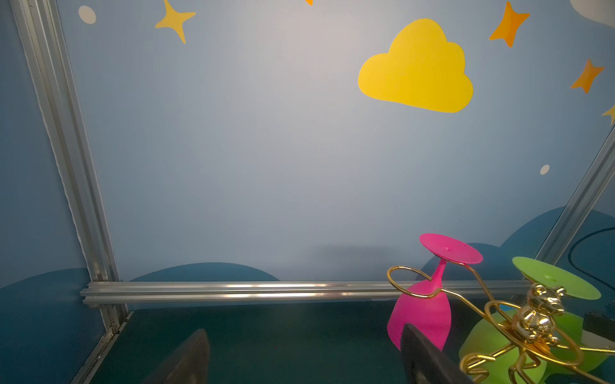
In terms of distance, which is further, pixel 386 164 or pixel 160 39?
pixel 386 164

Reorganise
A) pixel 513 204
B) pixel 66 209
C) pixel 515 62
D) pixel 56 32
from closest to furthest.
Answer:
pixel 56 32
pixel 66 209
pixel 515 62
pixel 513 204

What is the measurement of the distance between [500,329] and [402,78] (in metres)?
0.402

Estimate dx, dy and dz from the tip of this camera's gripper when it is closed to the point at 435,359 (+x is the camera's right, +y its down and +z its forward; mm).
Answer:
(45, -6, -23)

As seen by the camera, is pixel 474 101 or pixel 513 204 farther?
pixel 513 204

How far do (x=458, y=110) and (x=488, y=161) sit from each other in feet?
0.522

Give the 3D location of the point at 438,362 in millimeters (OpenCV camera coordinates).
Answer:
(44, 45, 70)

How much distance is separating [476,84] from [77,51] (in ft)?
2.313

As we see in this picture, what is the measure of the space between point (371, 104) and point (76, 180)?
55.3cm

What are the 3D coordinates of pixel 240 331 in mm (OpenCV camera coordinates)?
(-136, 238, 472)

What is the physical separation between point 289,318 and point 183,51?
533 millimetres

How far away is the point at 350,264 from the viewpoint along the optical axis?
57.9cm

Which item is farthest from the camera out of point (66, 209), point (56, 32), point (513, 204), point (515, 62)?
point (513, 204)

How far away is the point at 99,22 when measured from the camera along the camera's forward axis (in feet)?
1.060

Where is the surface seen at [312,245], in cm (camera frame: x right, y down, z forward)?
(2.3, 7.5, 53.5)

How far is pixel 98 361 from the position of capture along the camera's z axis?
1.283ft

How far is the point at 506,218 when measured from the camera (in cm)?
60.4

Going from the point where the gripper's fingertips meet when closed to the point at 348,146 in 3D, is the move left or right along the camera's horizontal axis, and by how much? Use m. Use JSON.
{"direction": "right", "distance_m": 0.094}

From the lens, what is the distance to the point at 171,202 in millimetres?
440

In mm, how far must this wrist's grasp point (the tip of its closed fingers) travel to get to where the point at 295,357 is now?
412

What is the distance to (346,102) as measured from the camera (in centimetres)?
41.4

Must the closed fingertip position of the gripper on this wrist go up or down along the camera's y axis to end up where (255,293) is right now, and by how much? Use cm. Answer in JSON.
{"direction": "down", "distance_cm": 12.1}

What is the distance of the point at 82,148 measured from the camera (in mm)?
374

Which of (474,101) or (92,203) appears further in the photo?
(474,101)

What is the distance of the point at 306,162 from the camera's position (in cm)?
45.0

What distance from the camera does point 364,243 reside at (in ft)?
1.830
